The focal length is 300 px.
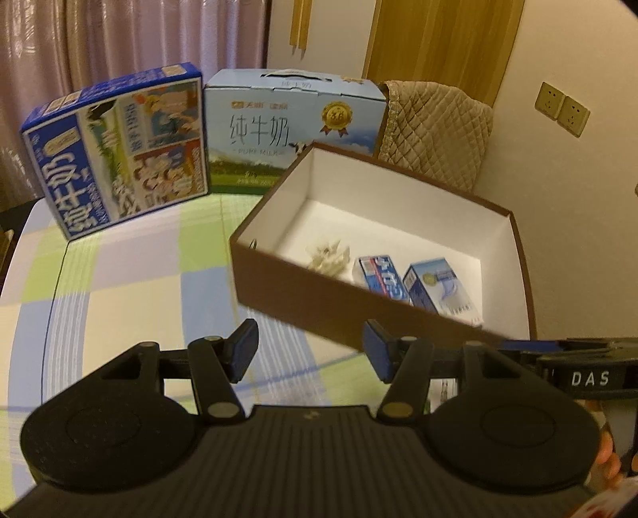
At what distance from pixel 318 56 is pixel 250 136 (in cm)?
47.6

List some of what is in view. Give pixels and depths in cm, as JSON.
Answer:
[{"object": "pink curtain", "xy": [120, 40], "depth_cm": 78.5}, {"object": "quilted cover", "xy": [439, 132], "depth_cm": 65.3}, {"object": "counter", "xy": [120, 279], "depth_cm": 36.1}]

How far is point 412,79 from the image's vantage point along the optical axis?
1.900 ft

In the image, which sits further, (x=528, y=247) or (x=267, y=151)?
(x=528, y=247)

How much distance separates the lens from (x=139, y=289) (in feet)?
1.168

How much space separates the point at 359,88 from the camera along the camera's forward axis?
0.411m

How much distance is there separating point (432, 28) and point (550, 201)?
0.564 meters

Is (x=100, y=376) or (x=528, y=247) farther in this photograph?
(x=528, y=247)

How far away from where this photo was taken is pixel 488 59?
590 mm

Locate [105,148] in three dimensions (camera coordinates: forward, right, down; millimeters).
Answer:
(330, -294, -149)

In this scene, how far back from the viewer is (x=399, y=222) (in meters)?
0.485

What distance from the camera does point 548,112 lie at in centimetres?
55.9

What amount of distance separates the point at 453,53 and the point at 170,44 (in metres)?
1.060

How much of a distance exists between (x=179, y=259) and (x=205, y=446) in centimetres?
39.4

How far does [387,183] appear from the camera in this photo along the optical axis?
44.3 cm

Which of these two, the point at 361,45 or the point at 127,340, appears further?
the point at 361,45

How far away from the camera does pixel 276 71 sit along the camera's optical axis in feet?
1.413

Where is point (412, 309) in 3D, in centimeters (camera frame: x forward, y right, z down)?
(25.4, 9.1, 5.1)
